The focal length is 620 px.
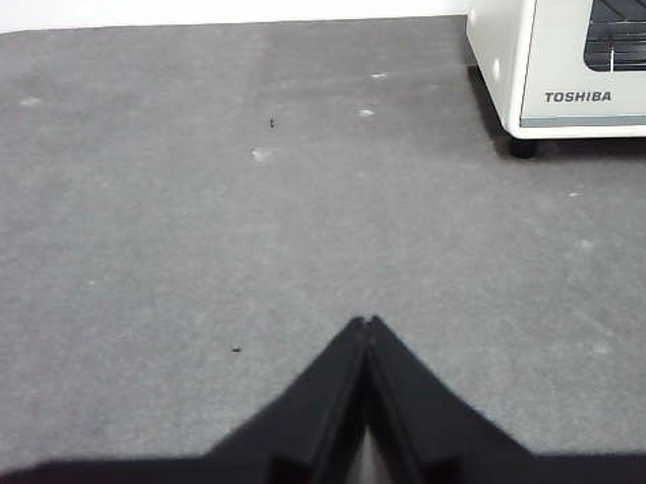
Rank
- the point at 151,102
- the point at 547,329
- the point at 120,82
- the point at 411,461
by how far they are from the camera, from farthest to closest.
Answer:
the point at 120,82 > the point at 151,102 > the point at 547,329 > the point at 411,461

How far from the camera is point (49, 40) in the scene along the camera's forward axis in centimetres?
65.7

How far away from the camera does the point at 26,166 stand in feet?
1.433

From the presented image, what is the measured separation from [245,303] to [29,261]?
128 mm

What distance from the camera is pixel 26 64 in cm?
60.2

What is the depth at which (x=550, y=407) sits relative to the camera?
9.77 inches

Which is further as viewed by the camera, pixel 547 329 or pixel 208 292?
pixel 208 292

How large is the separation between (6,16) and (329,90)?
398 millimetres

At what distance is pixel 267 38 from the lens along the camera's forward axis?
2.091ft

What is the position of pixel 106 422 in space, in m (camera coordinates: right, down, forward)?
(-0.086, 0.072, 0.259)

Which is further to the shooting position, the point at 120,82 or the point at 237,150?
the point at 120,82

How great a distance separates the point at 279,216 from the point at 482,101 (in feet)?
0.719

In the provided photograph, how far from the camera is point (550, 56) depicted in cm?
35.7

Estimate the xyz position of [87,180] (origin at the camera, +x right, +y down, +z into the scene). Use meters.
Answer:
(-0.154, -0.041, 0.417)

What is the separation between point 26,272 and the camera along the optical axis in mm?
341

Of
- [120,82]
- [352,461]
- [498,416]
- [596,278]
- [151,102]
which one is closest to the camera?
[352,461]

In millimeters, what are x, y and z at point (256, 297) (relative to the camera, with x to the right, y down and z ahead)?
(-33, 27, 314)

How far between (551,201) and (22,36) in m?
0.584

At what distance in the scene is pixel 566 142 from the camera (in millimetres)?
428

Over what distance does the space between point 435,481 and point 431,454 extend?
0.014 metres

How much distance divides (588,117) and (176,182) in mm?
268

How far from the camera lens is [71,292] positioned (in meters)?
0.325

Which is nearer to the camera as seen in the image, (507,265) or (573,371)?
(573,371)
